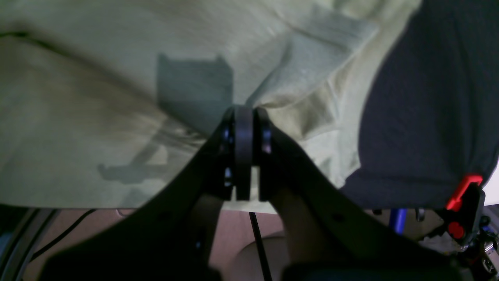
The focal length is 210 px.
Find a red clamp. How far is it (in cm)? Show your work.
Position in the image: (464, 187)
Opposite edges: (448, 209), (477, 174)
Size in pixels = √((477 - 448)² + (209 - 174)²) = 45 px
Actual size ≈ 6.1 cm
Distance from the camera = focal length · actual size / size in pixels = 210 · 6.1 / 45 = 28.5 cm
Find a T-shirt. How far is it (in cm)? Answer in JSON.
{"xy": [97, 78], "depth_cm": 14.3}
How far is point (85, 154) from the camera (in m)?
0.166
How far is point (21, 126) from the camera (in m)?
0.148
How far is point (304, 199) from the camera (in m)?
0.064
